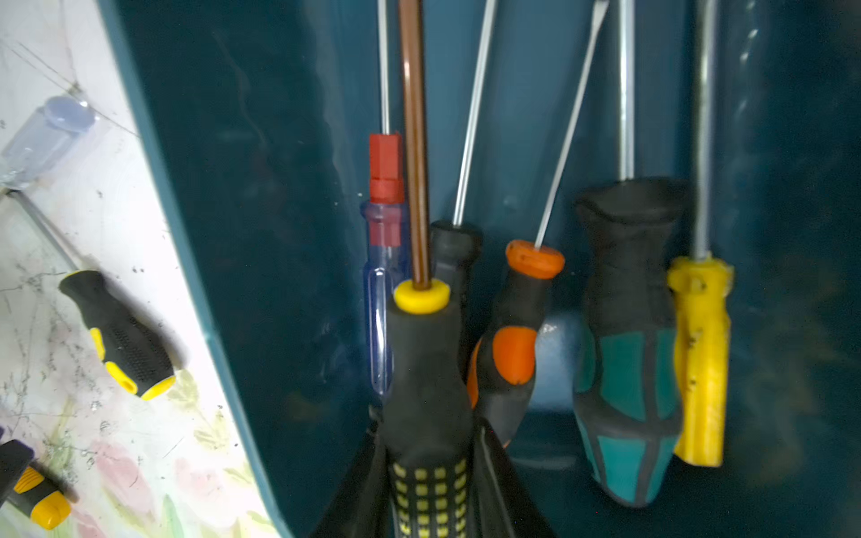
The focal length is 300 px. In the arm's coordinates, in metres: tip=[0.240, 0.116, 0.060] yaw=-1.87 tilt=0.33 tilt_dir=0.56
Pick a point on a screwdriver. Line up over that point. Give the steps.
Screwdriver: at (132, 355)
Spot straight below the gripper: (427, 437)
Offset right in the picture ≈ -0.183 m
Offset up in the picture ≈ -0.018 m, ignoring height (the point only appears above the landing spot because of the viewpoint)
Picture right, in the arm's axes = (cos(yaw), sin(yaw)) = (cos(-1.87), sin(-1.87)) = (-0.295, -0.956)
Picture up, in the arm's axes = (-sin(yaw), cos(yaw)) = (0.956, -0.295)
Move = offset right × picture right + offset up × picture up = -0.183 × (-0.295, -0.956) + (-0.018) × (0.956, -0.295) = (0.037, 0.180) m
Goal = tip + move = (0.240, 0.116) + (0.037, 0.180) = (0.277, 0.296) m
Distance to move = √(0.037² + 0.180²) = 0.184 m
Lined up before the move (within 0.02 m)? 0.184 ≥ 0.02, so no
